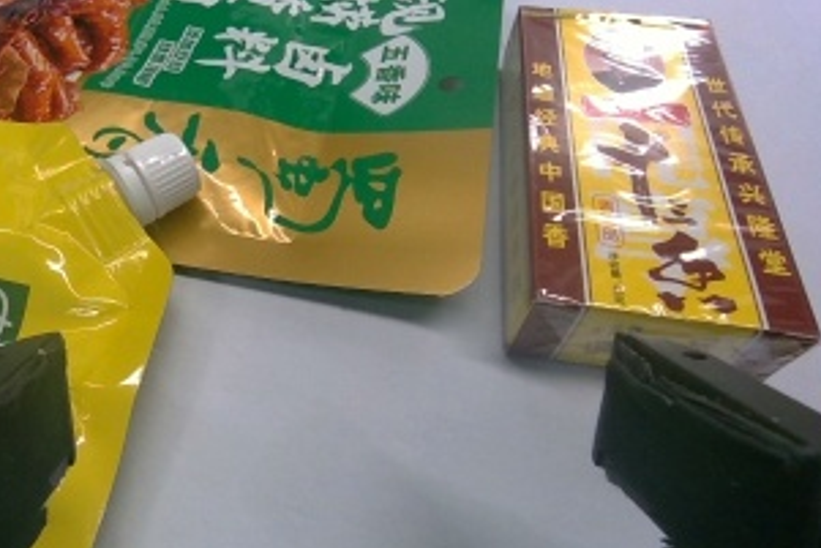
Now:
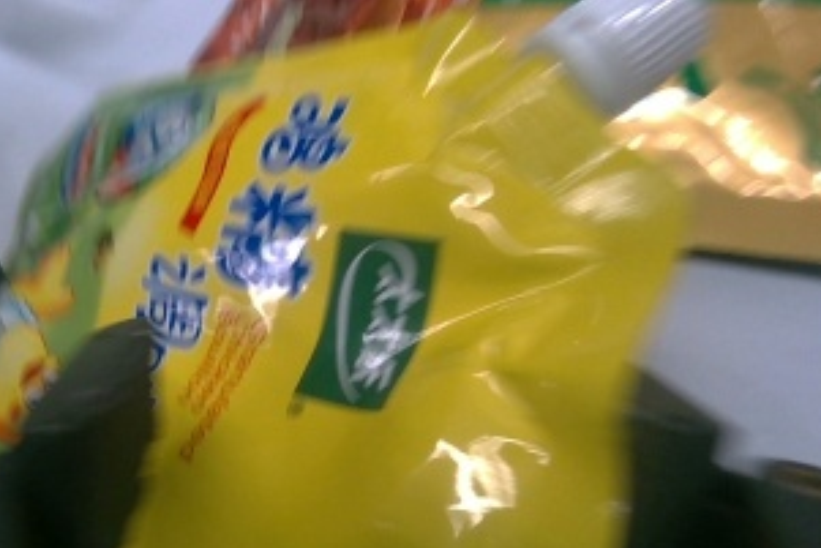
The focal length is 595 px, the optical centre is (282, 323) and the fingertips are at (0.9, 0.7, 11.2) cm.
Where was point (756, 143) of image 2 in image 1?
[242, 202]
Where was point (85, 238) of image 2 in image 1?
out of view
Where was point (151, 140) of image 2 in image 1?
out of view
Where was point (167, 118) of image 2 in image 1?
out of view
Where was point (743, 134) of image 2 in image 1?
[236, 196]
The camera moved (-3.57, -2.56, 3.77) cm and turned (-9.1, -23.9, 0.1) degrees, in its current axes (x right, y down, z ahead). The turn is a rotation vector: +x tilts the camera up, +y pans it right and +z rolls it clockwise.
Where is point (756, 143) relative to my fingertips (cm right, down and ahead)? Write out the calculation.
In image 1: (242, 202)
Lens distortion: small
Corrected for the turn = (242, 202) rotated by (9.1, 23.9, -0.1) degrees = (504, 87)
Shift in x = 504 - 756 = -252 px
Pixels from centre = 504 - 282 = 222 px
Depth = (focal length * move right - pixels from centre * move ahead) / shift = (595 * (-3.57) - 222 * 3.77) / (-252) = (-2124.15 - 836.94) / (-252) = -2961.09 / (-252) = 11.8 cm
Right of the camera = (x - centre x) * depth / focal length = (756 - 282) * 11.8 / 595 = 9.4 cm
Down from the camera = (y - centre y) * depth / focal length = (143 - 323) * 11.8 / 595 = -3.6 cm
From the fingertips = (right, down, depth) - fingertips = (9.4, -3.6, 11.8) - (0.9, 0.7, 11.2) = (8.5, -4.3, 0.6) cm
Is that point where the fingertips would close? no
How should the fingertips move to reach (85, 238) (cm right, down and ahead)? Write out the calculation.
In image 1: out of view, so can't triangulate
Depth by eye ~ 15.2 cm
Right of the camera = (x - centre x) * depth / focal length = (85 - 282) * 15.2 / 595 = -5.0 cm
Down from the camera = (y - centre y) * depth / focal length = (238 - 323) * 15.2 / 595 = -2.2 cm
From the fingertips = (right, down, depth) - fingertips = (-5.0, -2.2, 15.2) - (0.9, 0.7, 11.2) = (-5.9, -2.9, 4.0) cm
Is that point where the fingertips would close? no
